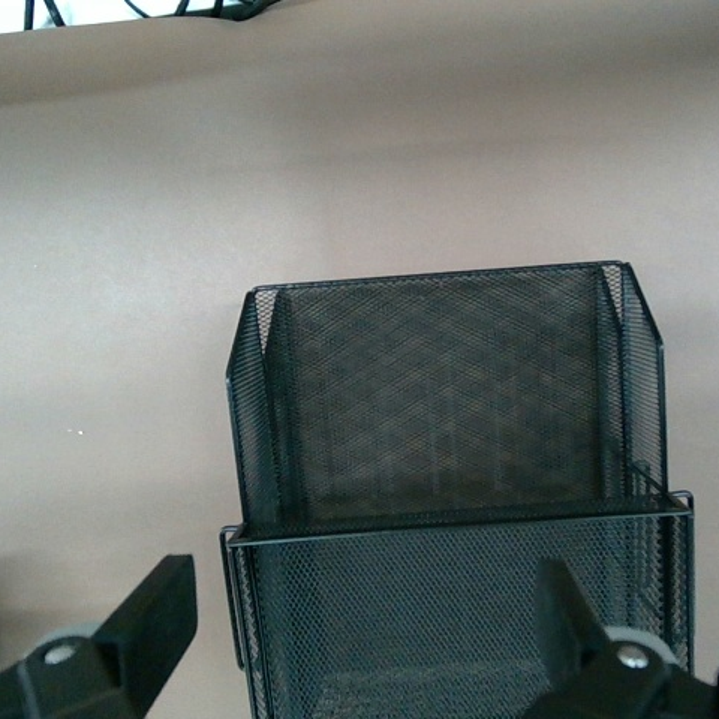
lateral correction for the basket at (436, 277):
right
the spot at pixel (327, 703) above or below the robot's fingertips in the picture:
below
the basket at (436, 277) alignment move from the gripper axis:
right 3 centimetres, then up 9 centimetres
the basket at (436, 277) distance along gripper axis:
28 centimetres
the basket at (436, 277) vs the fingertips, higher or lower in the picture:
higher
